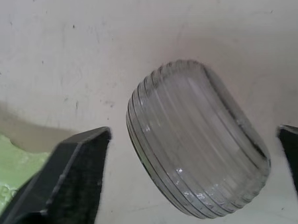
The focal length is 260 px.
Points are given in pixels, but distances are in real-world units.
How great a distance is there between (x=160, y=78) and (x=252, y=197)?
5.8 cm

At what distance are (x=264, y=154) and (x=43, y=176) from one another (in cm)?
7.3

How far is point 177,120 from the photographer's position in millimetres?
86

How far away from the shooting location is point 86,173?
0.076m

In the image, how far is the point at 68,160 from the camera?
68 mm

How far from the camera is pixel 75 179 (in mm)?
69

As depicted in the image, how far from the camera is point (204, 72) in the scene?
95 millimetres

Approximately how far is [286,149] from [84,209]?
0.072m

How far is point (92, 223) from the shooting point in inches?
3.09

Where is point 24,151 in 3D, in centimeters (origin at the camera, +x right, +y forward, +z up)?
(-9.2, 19.4, -2.9)

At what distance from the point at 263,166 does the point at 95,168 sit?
0.059 meters

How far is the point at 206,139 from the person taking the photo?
8.3 cm

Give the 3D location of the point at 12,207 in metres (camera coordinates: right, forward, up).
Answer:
(-0.031, 0.060, -0.022)

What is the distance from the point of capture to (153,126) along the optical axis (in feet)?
0.295

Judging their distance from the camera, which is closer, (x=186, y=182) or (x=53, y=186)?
(x=53, y=186)

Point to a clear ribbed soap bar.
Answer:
(199, 139)
